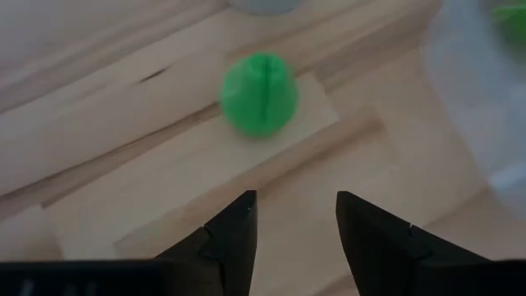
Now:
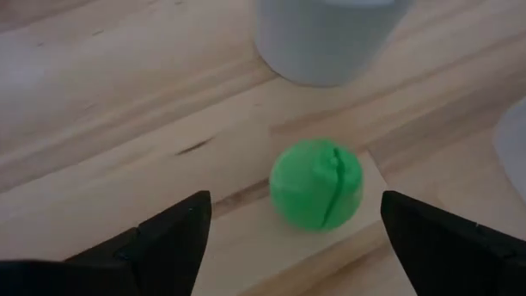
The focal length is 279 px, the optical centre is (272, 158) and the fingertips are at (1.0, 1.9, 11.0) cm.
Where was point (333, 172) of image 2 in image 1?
[261, 70]
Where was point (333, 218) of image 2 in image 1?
[272, 116]
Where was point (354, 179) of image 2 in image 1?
[281, 76]
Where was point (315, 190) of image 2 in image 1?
[249, 89]
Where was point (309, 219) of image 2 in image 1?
[251, 120]
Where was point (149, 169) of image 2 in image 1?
[113, 98]
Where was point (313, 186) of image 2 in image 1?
[247, 87]
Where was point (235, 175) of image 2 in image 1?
[193, 98]
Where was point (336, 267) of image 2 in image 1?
[283, 170]
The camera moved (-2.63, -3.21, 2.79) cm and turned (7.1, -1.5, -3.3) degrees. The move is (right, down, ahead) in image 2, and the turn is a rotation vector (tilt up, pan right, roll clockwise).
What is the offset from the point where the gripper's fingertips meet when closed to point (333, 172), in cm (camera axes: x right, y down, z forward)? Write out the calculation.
Same point in image 1: (261, 70)
Lens distortion: small
Without the rotation = (261, 70) rotated by (-7.1, 1.5, 3.3) degrees = (272, 107)
Parallax in y = 107 − 172 = -65 px
Pixels from centre = 107 − 158 = -51 px
Depth = (focal length × move down − pixels from centre × move ahead) / parallax = (279 × (-3.21) − (-51) × 2.79) / (-65) = (-895.59 − (-142.29)) / (-65) = -753.3 / (-65) = 11.6 cm
Right of the camera = (x − centre x) × depth / focal length = (333 − 272) × 11.6 / 279 = 2.5 cm
Down from the camera = (y − centre y) × depth / focal length = (172 − 158) × 11.6 / 279 = 0.6 cm
From the fingertips = (right, down, depth) − fingertips = (2.5, 0.6, 11.6) − (1.0, 1.9, 11.0) = (1.5, -1.3, 0.6) cm
Between the fingers? maybe
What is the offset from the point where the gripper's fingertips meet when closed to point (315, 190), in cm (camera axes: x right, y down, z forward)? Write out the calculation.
Same point in image 1: (249, 89)
Lens distortion: small
Without the rotation = (249, 89) rotated by (-7.1, 1.5, 3.3) degrees = (260, 124)
Parallax in y = 124 − 190 = -66 px
Pixels from centre = 124 − 158 = -34 px
Depth = (focal length × move down − pixels from centre × move ahead) / parallax = (279 × (-3.21) − (-34) × 2.79) / (-66) = (-895.59 − (-94.86)) / (-66) = -800.73 / (-66) = 12.1 cm
Right of the camera = (x − centre x) × depth / focal length = (315 − 272) × 12.1 / 279 = 1.9 cm
Down from the camera = (y − centre y) × depth / focal length = (190 − 158) × 12.1 / 279 = 1.4 cm
From the fingertips = (right, down, depth) − fingertips = (1.9, 1.4, 12.1) − (1.0, 1.9, 11.0) = (0.9, -0.5, 1.1) cm
Between the fingers? maybe
